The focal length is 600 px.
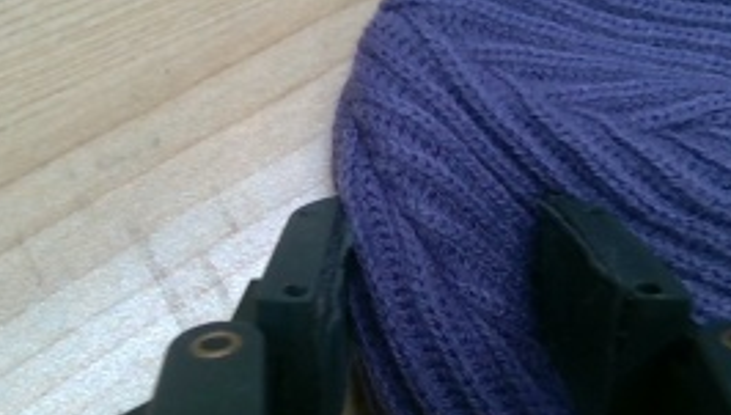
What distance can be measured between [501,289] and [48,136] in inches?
3.67

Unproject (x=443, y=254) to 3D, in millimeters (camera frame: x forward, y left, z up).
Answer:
(95, -13, -7)

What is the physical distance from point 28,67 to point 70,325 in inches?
2.11

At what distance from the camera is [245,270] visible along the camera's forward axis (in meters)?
0.116

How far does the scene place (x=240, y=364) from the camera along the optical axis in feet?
0.212

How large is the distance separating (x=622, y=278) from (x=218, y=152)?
0.273 ft

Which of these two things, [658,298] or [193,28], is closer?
[658,298]

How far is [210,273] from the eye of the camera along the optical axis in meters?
0.117

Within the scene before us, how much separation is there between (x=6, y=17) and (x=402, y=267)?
0.327ft

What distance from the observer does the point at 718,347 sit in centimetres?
6.3

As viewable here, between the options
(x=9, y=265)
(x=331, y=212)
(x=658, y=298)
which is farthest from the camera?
(x=9, y=265)

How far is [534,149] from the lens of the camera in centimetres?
9.8

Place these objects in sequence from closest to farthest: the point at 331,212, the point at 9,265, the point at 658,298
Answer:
the point at 658,298, the point at 331,212, the point at 9,265

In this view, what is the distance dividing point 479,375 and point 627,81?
63 millimetres

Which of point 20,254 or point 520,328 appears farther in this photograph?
point 20,254

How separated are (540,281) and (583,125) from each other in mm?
29

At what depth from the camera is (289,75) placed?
129 mm

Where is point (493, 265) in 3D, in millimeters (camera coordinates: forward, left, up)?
(96, -21, -9)

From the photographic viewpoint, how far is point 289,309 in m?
0.070

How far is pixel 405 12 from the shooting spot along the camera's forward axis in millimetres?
108

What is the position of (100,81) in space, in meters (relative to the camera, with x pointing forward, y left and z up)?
(0.124, 0.054, 0.026)

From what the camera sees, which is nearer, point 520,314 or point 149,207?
point 520,314

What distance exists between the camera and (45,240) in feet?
0.379
